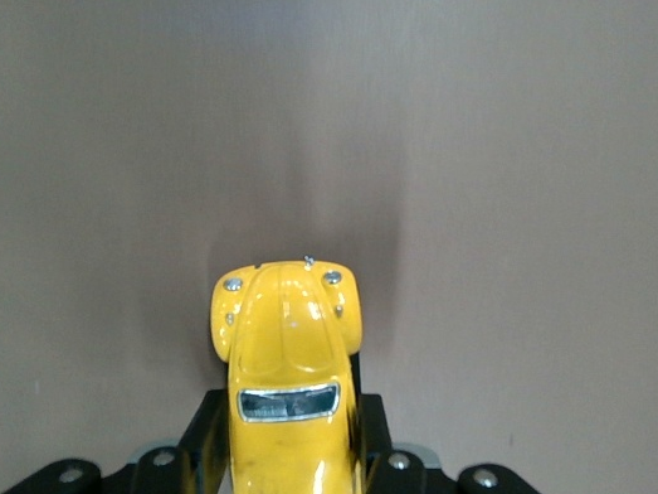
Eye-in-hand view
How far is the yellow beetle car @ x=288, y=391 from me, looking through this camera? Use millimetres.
approximately 136 mm
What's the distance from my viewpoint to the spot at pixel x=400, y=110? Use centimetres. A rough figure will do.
approximately 16 cm
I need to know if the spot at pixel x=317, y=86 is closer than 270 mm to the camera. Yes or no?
yes
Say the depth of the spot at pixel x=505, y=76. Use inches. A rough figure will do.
approximately 6 in
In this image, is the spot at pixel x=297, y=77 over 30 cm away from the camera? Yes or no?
no
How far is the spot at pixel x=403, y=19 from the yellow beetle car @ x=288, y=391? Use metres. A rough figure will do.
approximately 0.12 m
